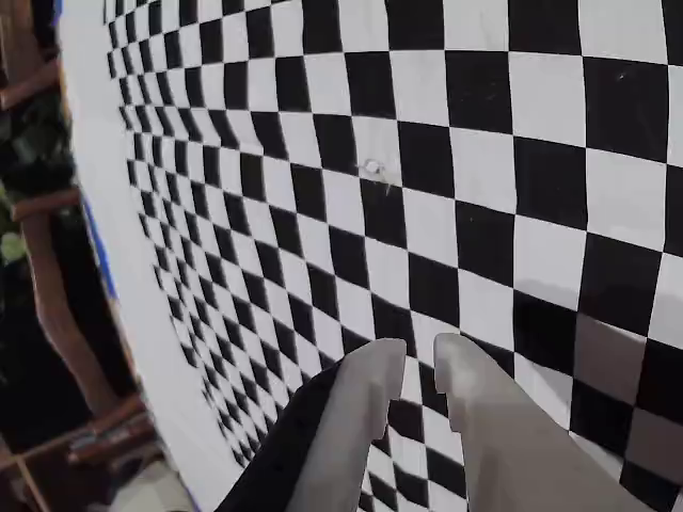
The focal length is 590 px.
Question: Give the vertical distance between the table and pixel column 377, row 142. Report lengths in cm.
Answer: 0.0 centimetres

